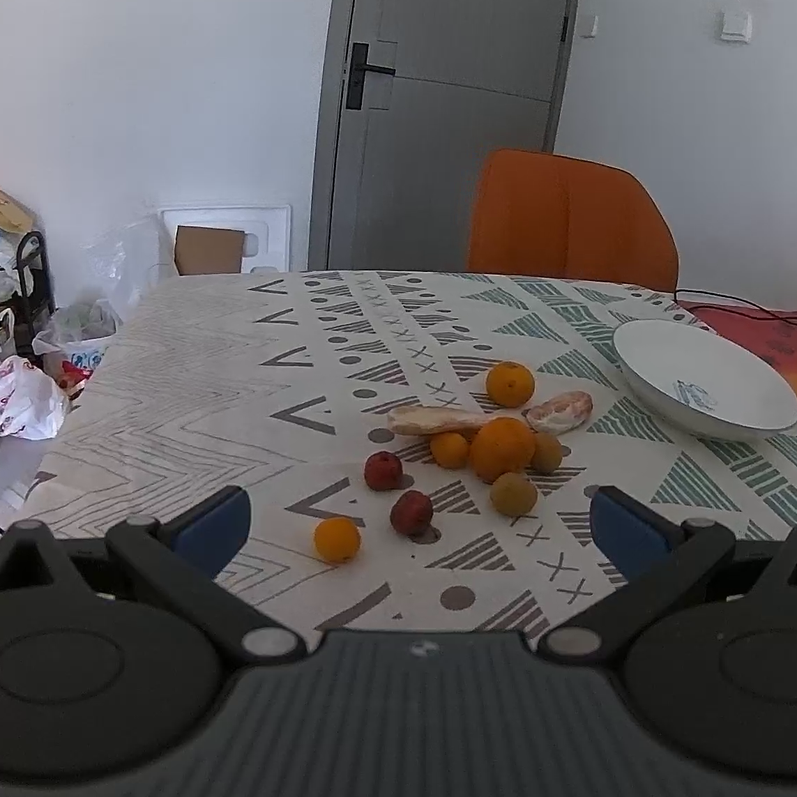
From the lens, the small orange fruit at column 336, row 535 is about 25.4 cm away.
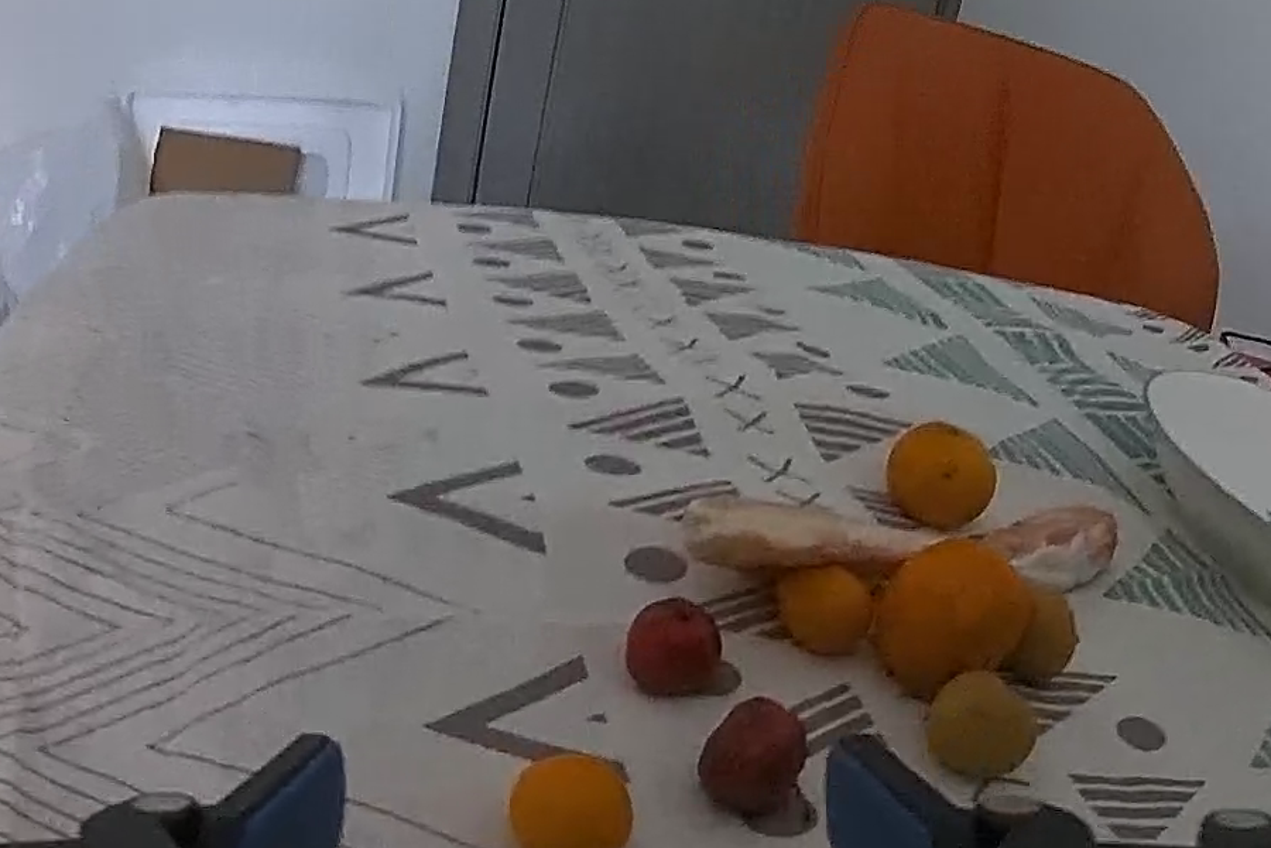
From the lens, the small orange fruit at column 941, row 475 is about 33.9 cm away.
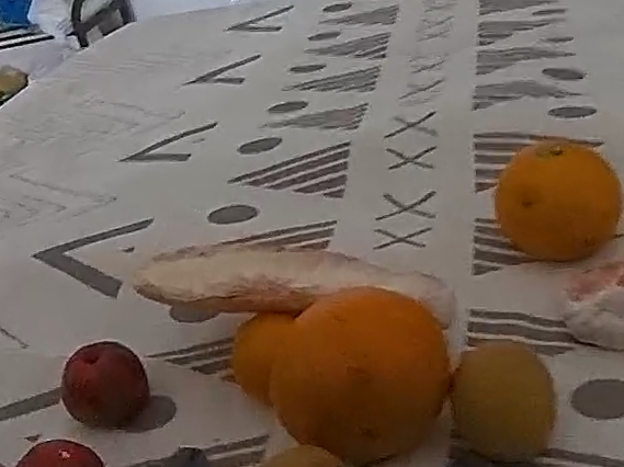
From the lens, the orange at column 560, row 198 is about 23.0 cm away.
